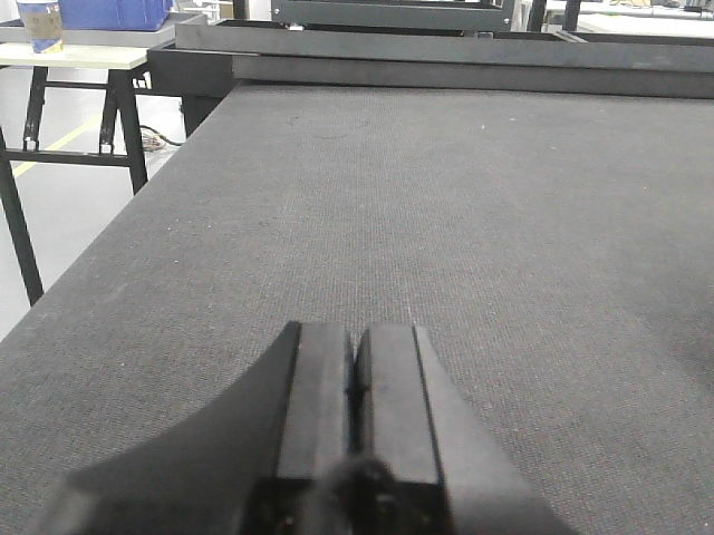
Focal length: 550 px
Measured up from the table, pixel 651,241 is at 0 mm.
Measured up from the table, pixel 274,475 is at 144 mm.
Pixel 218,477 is 148 mm above the table.
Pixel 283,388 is 140 mm above the table.
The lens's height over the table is 202 mm.
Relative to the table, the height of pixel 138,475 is 148 mm.
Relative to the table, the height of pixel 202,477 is 148 mm.
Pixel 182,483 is 149 mm above the table.
